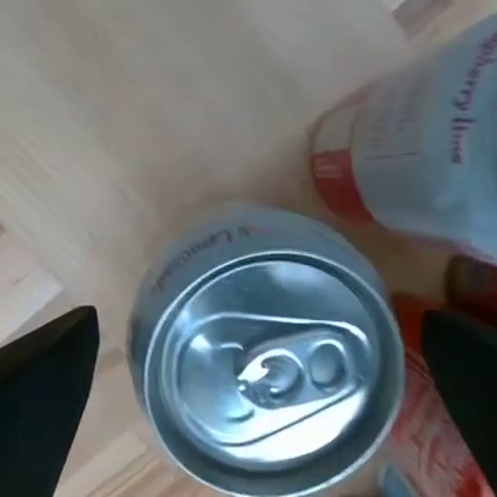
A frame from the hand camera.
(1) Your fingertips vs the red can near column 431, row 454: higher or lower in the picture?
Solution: higher
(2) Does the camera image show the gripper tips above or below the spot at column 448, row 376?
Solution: above
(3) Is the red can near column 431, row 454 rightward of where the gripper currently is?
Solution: yes
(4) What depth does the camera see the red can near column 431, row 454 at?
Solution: 5.2 inches
